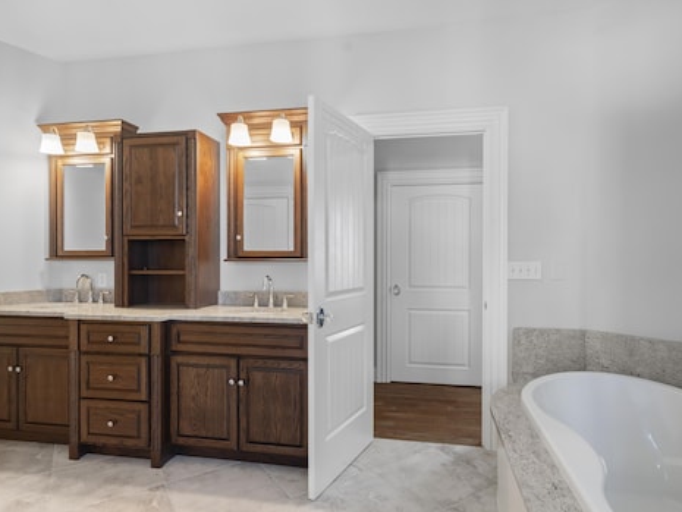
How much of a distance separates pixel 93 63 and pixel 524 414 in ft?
12.0

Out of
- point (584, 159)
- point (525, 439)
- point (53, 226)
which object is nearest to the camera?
point (525, 439)

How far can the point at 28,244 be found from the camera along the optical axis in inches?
144

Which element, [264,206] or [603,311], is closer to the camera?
[603,311]

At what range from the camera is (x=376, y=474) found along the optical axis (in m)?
2.71

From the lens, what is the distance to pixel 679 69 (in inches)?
93.8

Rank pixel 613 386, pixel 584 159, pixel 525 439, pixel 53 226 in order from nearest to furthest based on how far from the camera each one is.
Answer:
pixel 525 439 → pixel 613 386 → pixel 584 159 → pixel 53 226

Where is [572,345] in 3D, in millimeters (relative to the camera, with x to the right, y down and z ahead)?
(1326, 512, 2843)

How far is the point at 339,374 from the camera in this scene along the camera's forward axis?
274 centimetres

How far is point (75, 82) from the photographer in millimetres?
3773

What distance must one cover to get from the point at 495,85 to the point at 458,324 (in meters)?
2.29

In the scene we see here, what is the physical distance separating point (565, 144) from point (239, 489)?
8.45 ft

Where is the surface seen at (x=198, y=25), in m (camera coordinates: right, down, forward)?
(-0.87, -1.42, 3.17)

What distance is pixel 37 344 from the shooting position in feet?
10.2

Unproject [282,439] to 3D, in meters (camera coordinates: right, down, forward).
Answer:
(-0.31, 0.99, 2.73)

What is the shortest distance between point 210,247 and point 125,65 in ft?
4.89

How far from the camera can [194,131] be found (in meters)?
3.19

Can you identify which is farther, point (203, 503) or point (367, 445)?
point (367, 445)

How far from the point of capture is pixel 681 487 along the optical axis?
1919mm

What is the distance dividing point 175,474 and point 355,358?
3.79 ft

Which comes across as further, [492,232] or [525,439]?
[492,232]

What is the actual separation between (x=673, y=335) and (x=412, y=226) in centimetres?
254

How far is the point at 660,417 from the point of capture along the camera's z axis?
2.13m
